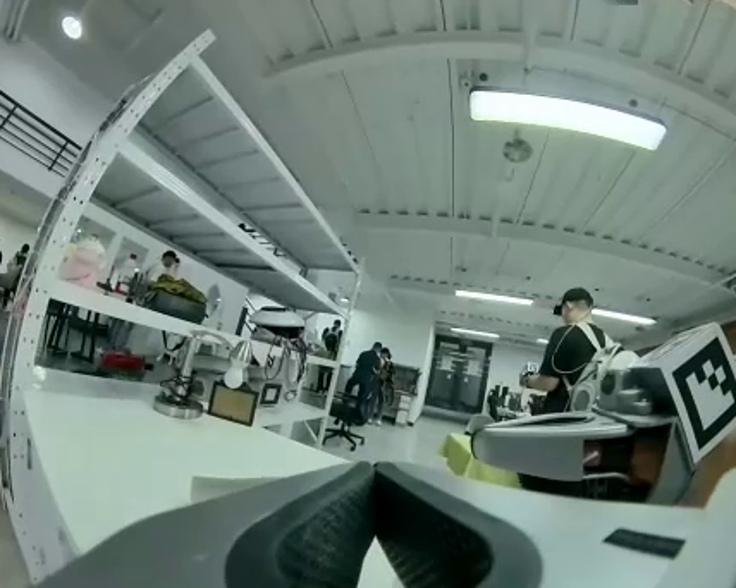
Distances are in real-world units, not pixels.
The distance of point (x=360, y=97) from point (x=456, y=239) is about 2.08 m.
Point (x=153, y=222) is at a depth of 1.02 m.
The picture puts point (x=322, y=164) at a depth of 2.51 m.
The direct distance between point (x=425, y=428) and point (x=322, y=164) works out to 4.51 m.
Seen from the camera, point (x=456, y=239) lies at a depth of 3.27 m.
